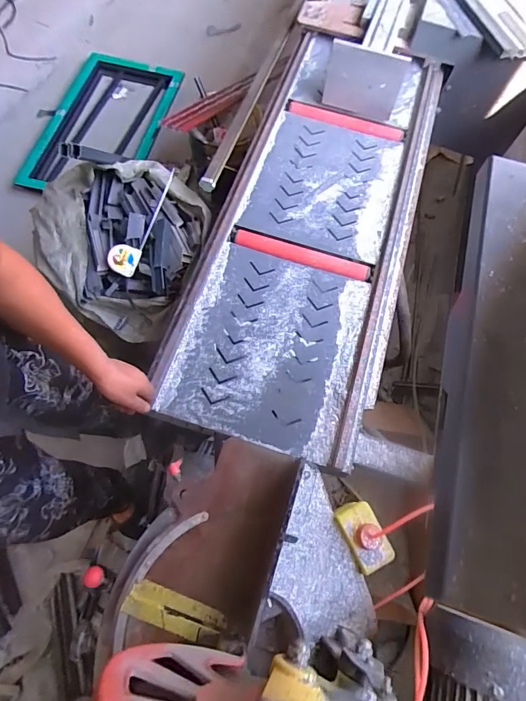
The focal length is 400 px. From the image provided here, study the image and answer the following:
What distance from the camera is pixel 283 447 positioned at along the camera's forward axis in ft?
2.410

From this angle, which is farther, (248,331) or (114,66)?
(114,66)

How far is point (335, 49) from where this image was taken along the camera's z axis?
3.139 ft

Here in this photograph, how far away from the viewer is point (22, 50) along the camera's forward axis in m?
2.147

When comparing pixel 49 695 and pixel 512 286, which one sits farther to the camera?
pixel 49 695

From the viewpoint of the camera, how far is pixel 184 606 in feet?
2.074

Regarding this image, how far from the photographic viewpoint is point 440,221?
1831 millimetres

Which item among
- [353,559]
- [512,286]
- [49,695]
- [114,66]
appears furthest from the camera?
[114,66]

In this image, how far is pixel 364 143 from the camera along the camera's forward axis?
103.9 cm

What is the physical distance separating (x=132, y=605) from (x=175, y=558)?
89mm

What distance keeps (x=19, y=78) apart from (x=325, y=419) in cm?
252.0

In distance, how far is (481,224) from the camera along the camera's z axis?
1.101 feet

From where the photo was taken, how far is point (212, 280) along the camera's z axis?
849 mm

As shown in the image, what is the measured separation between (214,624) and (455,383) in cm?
57.0

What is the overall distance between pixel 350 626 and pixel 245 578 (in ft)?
0.582

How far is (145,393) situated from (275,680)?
43.7 centimetres

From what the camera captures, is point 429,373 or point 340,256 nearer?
point 340,256

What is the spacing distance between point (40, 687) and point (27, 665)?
71 millimetres

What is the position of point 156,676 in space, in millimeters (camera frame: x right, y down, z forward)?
(-96, 295, 366)

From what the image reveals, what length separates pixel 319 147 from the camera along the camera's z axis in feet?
3.381

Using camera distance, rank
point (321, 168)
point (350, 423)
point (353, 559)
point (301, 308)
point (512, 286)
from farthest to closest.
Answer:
1. point (321, 168)
2. point (301, 308)
3. point (350, 423)
4. point (353, 559)
5. point (512, 286)

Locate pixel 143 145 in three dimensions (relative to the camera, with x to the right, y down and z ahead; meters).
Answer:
(-0.634, -1.087, 2.150)

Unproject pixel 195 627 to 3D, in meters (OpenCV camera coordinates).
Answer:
(-0.105, 0.427, 0.624)
